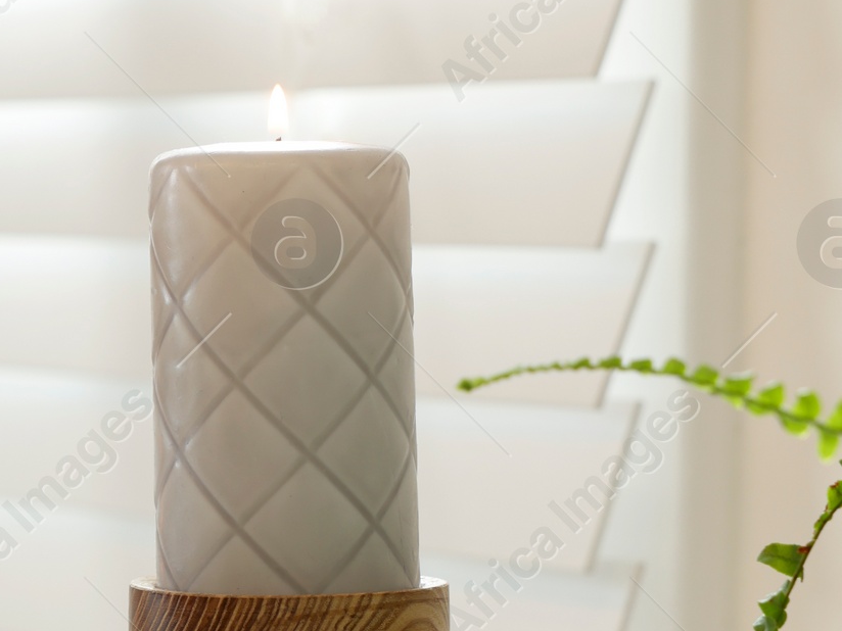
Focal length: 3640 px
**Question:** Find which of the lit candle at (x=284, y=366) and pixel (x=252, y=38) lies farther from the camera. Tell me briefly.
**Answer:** Pixel (x=252, y=38) is the more distant one.

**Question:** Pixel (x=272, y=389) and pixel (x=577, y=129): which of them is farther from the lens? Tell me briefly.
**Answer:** That would be pixel (x=577, y=129).

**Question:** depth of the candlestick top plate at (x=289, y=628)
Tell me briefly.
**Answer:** 0.767 m from the camera.

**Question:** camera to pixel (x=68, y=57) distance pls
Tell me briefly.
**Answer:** The camera is 1.207 m from pixel (x=68, y=57).

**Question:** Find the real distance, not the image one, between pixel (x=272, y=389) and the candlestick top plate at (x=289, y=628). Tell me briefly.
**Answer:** That's roughly 0.052 m.

